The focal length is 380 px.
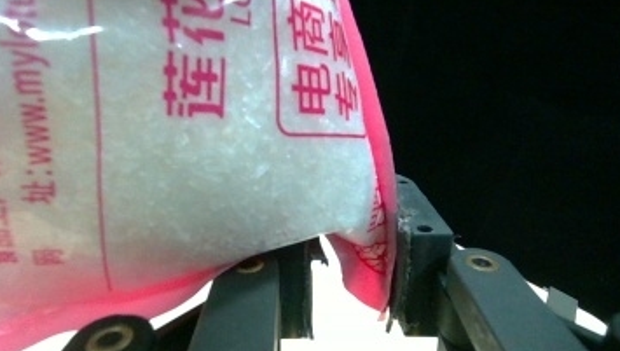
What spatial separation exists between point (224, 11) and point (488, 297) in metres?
0.064

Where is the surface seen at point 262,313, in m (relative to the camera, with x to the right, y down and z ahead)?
(-0.007, 0.022, 0.060)

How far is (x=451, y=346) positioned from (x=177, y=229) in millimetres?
58

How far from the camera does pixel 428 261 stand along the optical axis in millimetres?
80

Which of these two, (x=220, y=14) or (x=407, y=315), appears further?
(x=407, y=315)

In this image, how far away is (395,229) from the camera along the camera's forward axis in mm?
83

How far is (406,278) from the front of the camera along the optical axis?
0.081m

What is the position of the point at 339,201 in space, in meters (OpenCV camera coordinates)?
(0.006, 0.005, 0.077)

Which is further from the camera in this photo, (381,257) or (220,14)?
(381,257)

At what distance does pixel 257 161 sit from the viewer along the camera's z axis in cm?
6.9

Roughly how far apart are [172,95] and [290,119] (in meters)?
0.021

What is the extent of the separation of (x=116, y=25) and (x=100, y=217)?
30 mm

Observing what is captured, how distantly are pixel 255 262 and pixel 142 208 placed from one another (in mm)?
23

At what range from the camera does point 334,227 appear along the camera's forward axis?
7.8cm

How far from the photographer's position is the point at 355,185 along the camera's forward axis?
7.8 centimetres

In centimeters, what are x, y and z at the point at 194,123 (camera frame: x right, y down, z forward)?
(-1.9, -0.9, 6.3)

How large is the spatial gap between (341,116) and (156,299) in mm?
50

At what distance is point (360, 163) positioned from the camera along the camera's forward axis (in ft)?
0.258

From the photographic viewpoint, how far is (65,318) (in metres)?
0.068

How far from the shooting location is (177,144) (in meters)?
0.063
